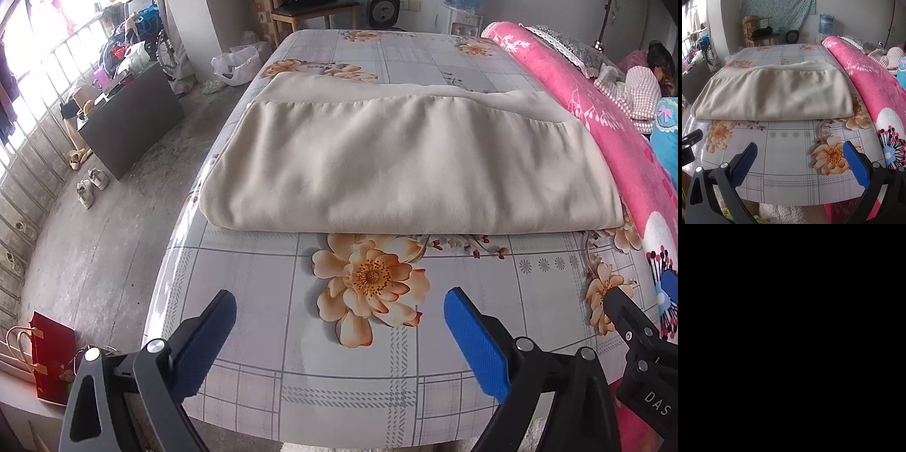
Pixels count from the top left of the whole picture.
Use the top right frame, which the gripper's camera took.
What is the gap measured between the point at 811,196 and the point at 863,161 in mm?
134

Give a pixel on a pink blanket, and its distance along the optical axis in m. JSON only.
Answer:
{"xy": [886, 96], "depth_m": 0.233}

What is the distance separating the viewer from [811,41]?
5.395ft

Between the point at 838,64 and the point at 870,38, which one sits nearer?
the point at 838,64

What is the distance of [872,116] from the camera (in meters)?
0.224

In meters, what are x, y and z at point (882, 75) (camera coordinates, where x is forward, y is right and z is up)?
(0.334, 0.398, 0.169)

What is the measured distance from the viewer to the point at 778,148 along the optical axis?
19.7 centimetres

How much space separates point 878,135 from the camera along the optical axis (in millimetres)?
191

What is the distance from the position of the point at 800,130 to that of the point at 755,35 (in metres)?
1.495

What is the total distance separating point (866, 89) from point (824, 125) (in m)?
0.194

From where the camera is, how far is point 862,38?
1376 mm

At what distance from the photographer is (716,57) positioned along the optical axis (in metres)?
1.282

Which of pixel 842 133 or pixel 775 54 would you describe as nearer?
pixel 842 133

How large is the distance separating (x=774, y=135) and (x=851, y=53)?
0.525m

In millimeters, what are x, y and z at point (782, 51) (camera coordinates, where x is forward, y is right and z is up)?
(503, -62, 323)

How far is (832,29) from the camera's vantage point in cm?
138.4

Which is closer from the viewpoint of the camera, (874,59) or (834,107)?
(834,107)

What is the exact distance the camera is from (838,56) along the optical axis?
0.466 m
